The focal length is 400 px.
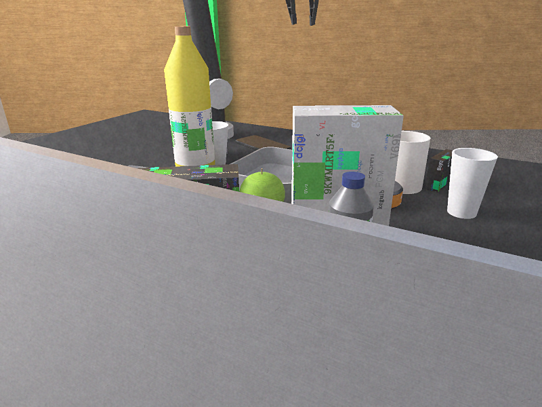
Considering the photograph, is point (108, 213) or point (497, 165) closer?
point (108, 213)

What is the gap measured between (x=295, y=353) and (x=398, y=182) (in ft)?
1.596

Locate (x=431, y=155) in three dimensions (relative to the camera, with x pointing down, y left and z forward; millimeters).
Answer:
(-123, -413, 1024)

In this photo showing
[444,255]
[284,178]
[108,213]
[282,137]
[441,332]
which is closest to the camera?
[444,255]

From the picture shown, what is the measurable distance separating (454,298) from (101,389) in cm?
58.1

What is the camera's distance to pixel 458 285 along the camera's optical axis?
27.1 centimetres

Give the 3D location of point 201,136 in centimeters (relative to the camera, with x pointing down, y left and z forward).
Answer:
(-14.0, 14.5, 83.0)

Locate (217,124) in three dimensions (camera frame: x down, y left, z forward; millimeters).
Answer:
(-193, 130, 974)

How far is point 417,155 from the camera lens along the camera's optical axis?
0.774 m

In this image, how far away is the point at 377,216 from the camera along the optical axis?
2.000 feet

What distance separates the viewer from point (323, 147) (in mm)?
564

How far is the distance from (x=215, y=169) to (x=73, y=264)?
29.6 cm

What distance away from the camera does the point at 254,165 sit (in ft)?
3.057

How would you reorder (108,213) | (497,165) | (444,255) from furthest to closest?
(497,165) → (108,213) → (444,255)

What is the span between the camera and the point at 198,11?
101.2cm

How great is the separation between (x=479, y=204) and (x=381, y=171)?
0.245 meters

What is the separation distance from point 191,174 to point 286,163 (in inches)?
12.08

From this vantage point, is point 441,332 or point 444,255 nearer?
point 444,255

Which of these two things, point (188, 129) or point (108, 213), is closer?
point (108, 213)

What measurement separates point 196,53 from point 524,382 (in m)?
0.731

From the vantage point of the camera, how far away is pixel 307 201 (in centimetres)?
60.0

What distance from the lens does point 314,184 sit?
58.8 cm

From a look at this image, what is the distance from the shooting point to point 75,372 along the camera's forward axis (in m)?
0.661
